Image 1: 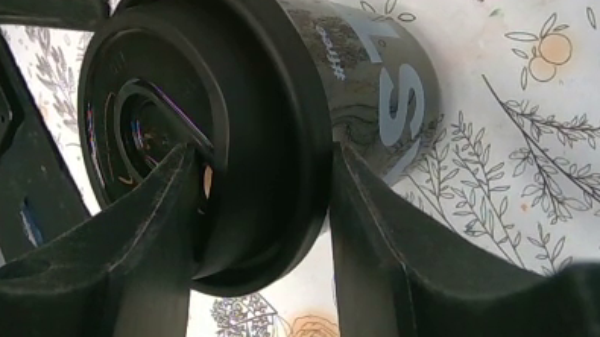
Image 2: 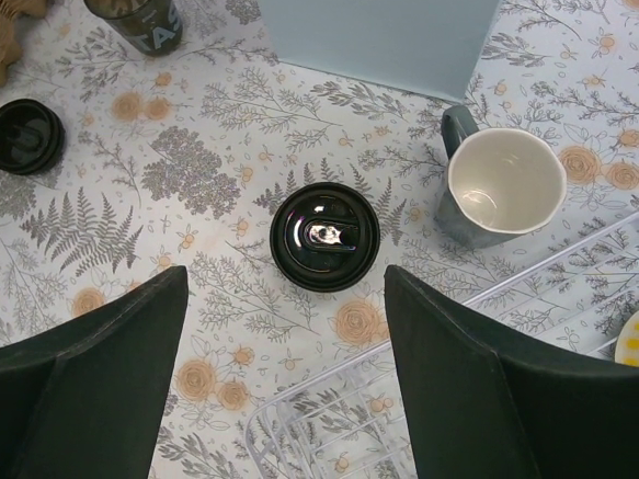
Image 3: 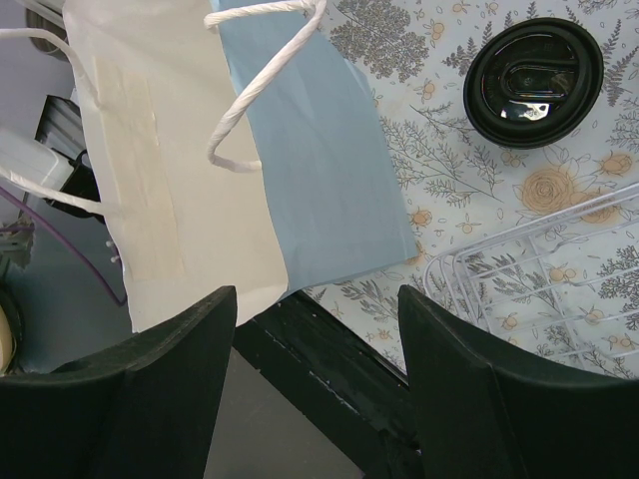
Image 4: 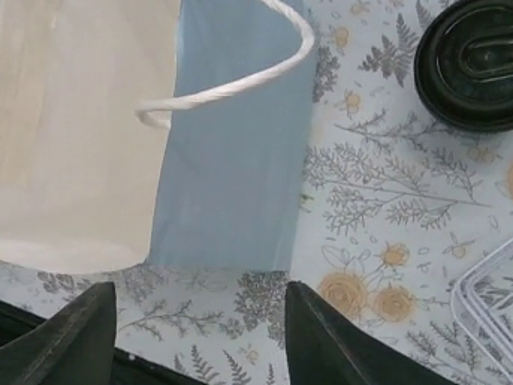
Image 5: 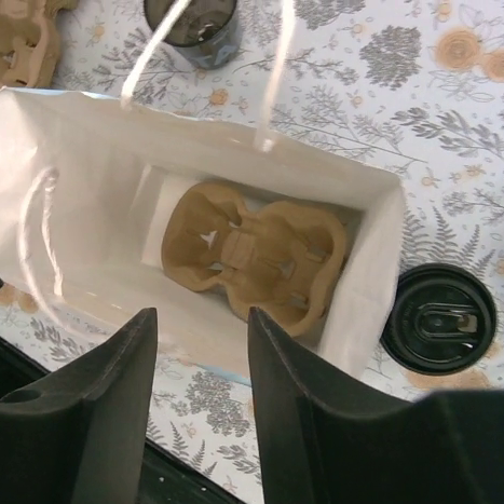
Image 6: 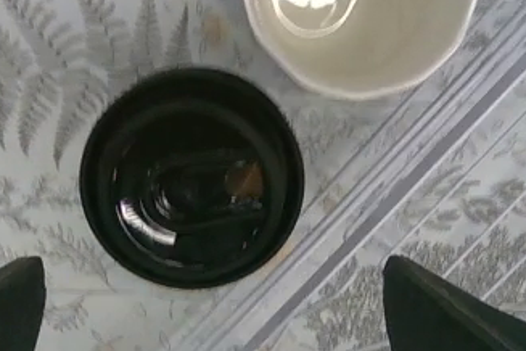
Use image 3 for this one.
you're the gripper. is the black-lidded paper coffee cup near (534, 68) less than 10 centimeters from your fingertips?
no

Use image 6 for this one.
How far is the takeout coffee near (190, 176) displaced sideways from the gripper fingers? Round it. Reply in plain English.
I need to move sideways to line up with the takeout coffee near (190, 176), and the move is 1 centimeter to the left.

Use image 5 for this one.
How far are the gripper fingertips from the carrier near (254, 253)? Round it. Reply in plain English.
The carrier near (254, 253) sits 23 centimeters from the gripper's fingertips.

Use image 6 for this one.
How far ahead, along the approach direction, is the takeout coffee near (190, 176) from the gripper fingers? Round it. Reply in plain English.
Looking down the gripper's axis, the fingertips are behind the takeout coffee near (190, 176) by 8 centimeters.

